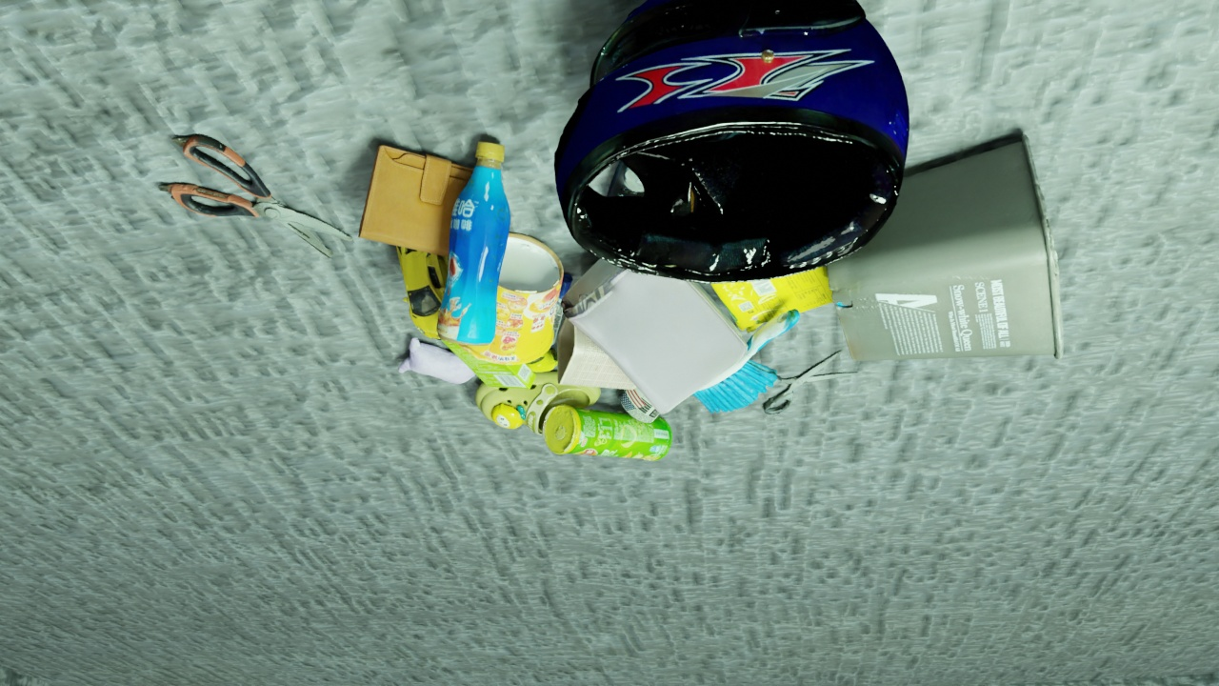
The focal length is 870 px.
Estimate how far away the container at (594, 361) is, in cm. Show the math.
Edge pixels: (562, 323), (634, 388)
Physical size across the view ≈ 13.2 cm
Apparent size = √((634 − 562)² + (388 − 323)²) = 97 px
Depth = focal length × physical size / apparent size = 870 × 13.2 / 97 = 118.4 cm
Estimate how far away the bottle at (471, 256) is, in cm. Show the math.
Edge pixels: (490, 142), (465, 344)
Physical size across the view ≈ 22.3 cm
Apparent size = √((490 − 465)² + (344 − 142)²) = 204 px
Depth = focal length × physical size / apparent size = 870 × 22.3 / 204 = 95.1 cm
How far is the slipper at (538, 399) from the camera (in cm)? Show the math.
Edge pixels: (481, 412), (600, 390)
Physical size across the view ≈ 18.0 cm
Apparent size = √((600 − 481)² + (412 − 390)²) = 121 px
Depth = focal length × physical size / apparent size = 870 × 18.0 / 121 = 129.4 cm
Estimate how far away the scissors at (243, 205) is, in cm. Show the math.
Edge pixels: (177, 183), (351, 240)
Physical size across the view ≈ 21.4 cm
Apparent size = √((351 − 177)² + (240 − 183)²) = 183 px
Depth = focal length × physical size / apparent size = 870 × 21.4 / 183 = 101.7 cm
